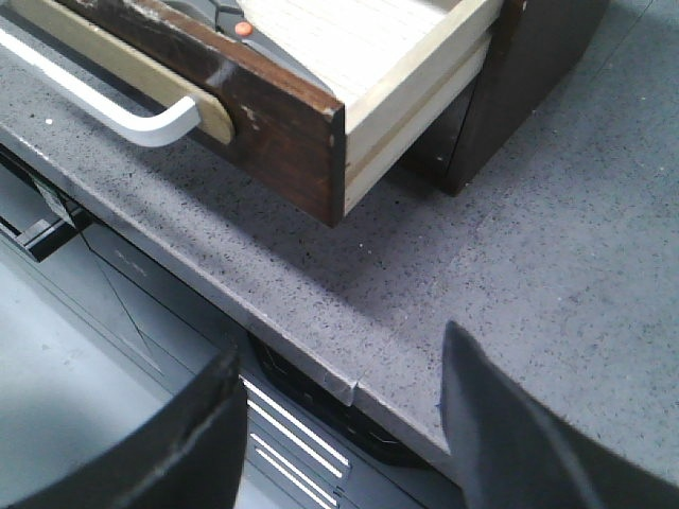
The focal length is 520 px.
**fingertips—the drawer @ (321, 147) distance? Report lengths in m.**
about 0.116m

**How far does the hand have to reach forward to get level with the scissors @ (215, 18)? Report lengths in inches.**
about 9.9in

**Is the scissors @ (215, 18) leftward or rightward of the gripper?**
left

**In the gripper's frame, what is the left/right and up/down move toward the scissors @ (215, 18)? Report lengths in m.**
left: 0.079m and up: 0.086m

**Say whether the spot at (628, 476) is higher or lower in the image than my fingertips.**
lower

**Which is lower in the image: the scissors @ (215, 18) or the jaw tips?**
the jaw tips

